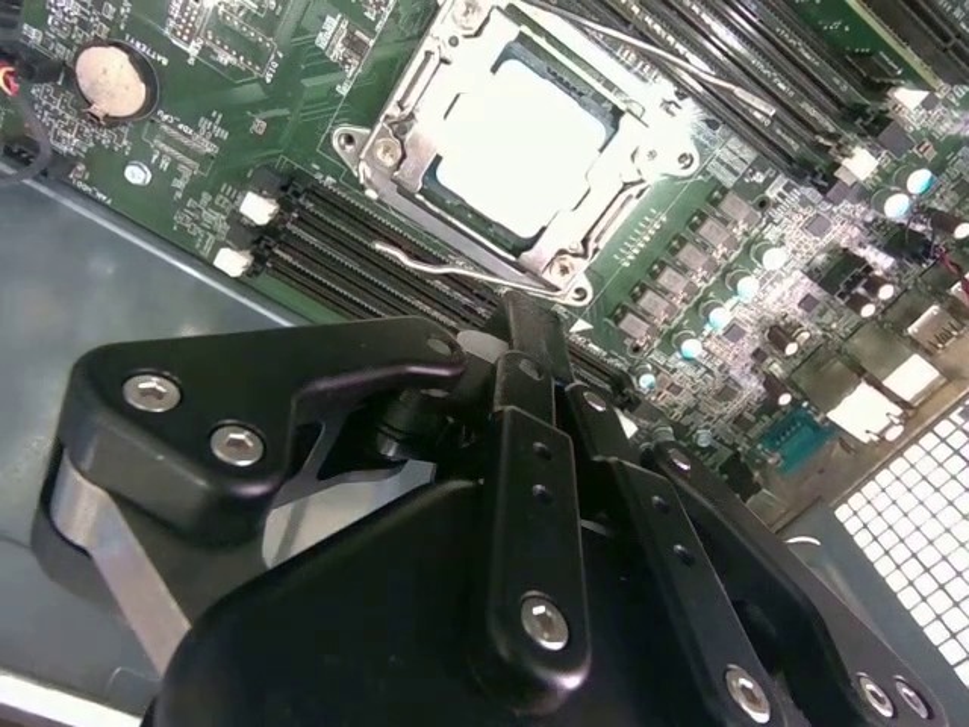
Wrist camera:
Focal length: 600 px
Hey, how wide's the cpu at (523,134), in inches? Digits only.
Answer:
1.9
